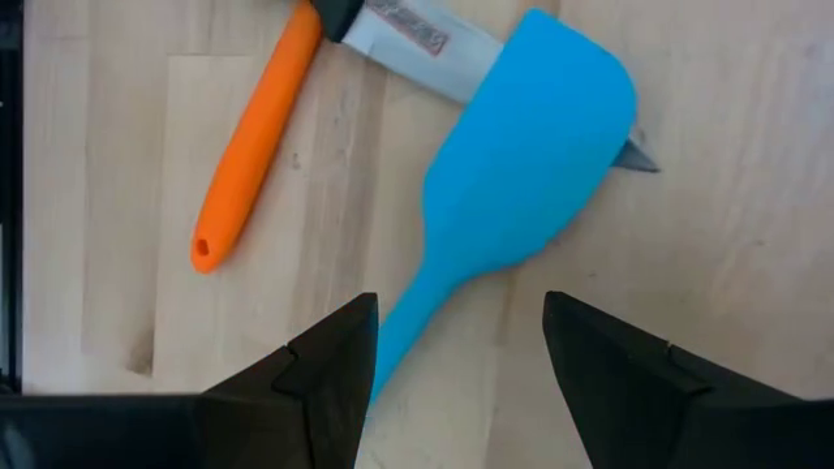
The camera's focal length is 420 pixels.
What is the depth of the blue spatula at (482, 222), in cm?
11.1
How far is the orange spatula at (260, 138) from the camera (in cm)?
12.8
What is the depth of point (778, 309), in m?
0.098
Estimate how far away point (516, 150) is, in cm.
10.6
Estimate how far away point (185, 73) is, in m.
0.158
